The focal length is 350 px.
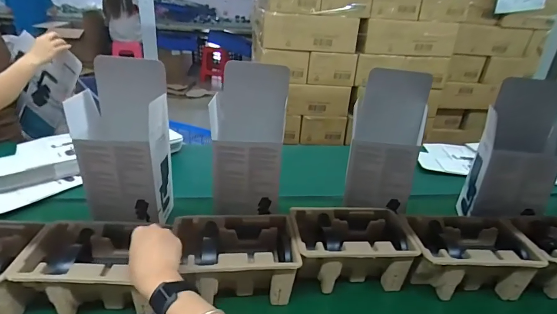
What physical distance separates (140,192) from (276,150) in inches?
12.01

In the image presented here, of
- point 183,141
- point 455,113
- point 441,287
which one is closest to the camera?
point 441,287

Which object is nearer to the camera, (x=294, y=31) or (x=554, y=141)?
(x=554, y=141)

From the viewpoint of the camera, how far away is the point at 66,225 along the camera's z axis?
62.6 cm

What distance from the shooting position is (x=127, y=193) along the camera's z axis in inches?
29.20

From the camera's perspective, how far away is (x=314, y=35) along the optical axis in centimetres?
175.2

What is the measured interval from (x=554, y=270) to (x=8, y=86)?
5.056ft

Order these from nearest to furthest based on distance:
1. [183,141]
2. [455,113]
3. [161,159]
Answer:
[161,159], [183,141], [455,113]

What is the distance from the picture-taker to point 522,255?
0.668 metres

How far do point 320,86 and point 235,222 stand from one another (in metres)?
1.335

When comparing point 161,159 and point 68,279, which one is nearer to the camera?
point 68,279

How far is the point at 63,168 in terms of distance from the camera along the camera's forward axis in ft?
3.098

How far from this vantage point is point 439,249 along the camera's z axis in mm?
650

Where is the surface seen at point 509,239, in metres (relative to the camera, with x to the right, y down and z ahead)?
(0.466, 0.166, 0.698)

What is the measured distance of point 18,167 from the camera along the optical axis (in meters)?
0.943

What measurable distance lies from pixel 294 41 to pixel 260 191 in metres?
1.205

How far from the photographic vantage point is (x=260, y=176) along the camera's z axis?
2.498ft

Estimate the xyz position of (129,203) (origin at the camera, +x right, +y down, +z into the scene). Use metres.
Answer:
(-0.323, 0.101, 0.751)

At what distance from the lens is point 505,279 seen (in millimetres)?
667

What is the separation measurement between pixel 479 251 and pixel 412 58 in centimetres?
143.9

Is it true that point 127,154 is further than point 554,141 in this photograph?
No

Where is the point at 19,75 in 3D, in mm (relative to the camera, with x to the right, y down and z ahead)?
(-842, -263, 1124)

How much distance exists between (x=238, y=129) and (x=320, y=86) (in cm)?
121.5
